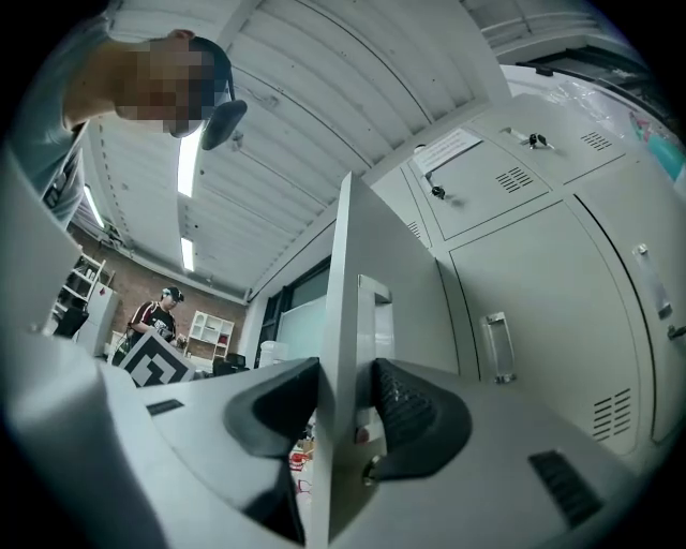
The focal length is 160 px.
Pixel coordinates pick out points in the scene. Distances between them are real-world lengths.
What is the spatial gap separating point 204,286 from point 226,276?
75.0 cm

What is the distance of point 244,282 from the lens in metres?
3.833

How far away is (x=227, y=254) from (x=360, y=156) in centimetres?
300.2

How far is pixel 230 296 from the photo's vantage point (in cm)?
387.5

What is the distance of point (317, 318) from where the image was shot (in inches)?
80.08

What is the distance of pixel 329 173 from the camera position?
5.258 feet

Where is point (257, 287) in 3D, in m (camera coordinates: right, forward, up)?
(-2.174, 3.727, -0.308)

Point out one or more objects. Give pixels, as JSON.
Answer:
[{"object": "person", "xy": [158, 311]}]

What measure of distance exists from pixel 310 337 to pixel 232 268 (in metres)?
2.659

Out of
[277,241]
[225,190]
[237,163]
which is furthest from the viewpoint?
[277,241]

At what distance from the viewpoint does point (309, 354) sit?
1869 millimetres

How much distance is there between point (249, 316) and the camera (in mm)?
3726

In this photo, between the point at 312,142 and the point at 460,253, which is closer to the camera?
the point at 460,253

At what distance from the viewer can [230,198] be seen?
71.17 inches

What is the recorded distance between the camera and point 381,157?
4.695ft

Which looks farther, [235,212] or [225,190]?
[235,212]

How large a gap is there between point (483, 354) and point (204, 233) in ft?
11.705

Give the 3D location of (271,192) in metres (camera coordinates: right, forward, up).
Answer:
(-0.917, 1.787, 1.032)
